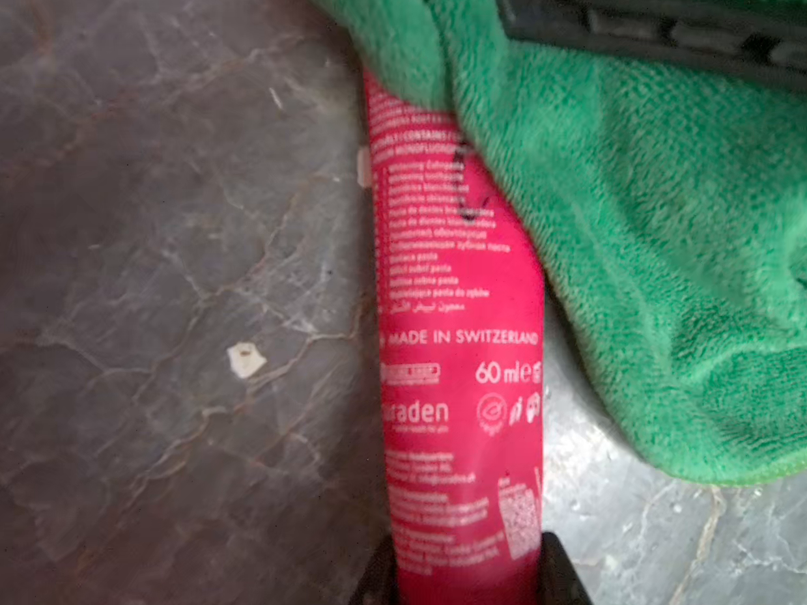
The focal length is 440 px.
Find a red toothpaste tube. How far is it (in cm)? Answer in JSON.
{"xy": [457, 264], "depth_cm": 8.0}
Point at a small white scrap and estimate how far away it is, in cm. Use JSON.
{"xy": [249, 362], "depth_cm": 9.5}
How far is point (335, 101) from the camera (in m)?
0.099
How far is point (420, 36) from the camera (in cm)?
7.9
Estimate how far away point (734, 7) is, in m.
0.067
